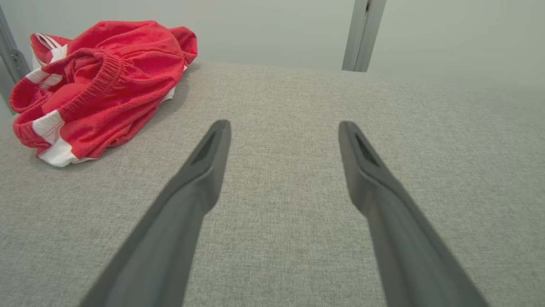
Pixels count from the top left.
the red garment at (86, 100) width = 186 mm
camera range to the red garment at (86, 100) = 245 mm
